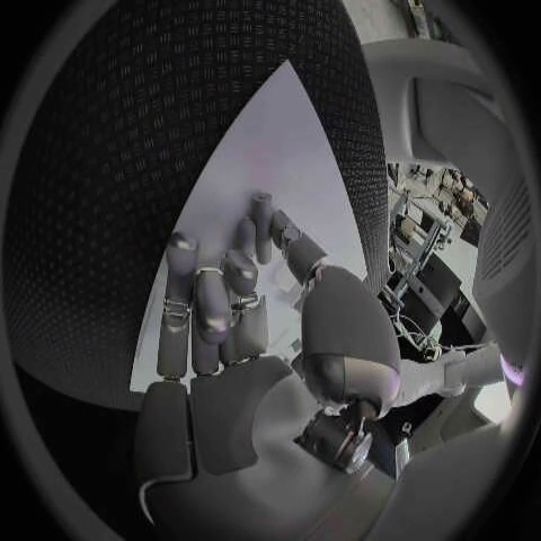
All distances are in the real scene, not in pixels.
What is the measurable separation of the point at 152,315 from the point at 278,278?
0.461 ft

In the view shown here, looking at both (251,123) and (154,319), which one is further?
(154,319)

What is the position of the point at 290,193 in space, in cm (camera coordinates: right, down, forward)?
(2.1, -5.4, 12.5)

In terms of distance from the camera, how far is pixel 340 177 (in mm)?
141

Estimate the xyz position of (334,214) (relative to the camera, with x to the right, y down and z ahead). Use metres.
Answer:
(0.080, -0.052, 0.164)

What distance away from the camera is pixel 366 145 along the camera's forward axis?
0.440ft

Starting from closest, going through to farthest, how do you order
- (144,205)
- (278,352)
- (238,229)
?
1. (144,205)
2. (238,229)
3. (278,352)

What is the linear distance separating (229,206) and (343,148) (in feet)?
0.41

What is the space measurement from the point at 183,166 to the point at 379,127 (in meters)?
0.22

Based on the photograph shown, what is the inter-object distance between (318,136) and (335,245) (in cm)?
12.0

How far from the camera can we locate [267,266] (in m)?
0.16

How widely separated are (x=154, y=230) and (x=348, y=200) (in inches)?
8.04

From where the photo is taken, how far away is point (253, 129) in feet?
0.28

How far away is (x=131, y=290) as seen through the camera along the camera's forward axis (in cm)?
10.4

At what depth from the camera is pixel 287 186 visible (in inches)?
4.76

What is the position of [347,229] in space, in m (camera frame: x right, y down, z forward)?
(0.114, -0.045, 0.192)

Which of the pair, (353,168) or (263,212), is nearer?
(263,212)

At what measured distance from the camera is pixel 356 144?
0.420 ft

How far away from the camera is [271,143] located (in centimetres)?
9.6

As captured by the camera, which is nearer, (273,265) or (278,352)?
(273,265)

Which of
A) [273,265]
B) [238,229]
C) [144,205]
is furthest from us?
[273,265]

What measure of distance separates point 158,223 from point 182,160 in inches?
1.59

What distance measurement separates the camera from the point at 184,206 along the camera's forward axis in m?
0.09
